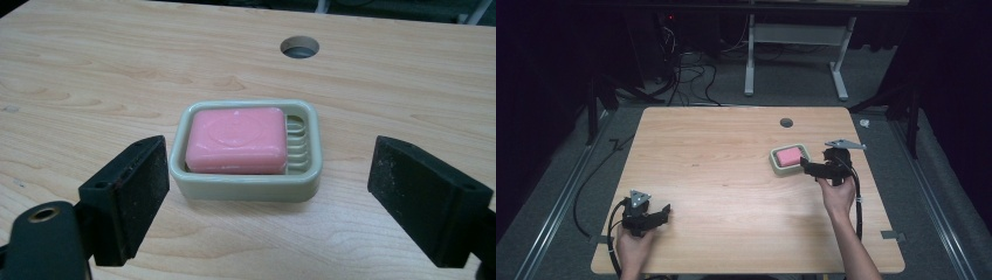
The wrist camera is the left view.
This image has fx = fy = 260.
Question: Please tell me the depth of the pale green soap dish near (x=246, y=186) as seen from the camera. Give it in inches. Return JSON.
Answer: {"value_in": 7.6}

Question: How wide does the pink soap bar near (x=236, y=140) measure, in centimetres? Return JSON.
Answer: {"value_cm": 7.6}

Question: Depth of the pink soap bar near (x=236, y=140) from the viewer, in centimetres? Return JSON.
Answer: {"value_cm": 19.6}

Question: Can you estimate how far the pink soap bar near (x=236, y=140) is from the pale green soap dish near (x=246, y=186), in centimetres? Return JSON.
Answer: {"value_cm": 3.6}

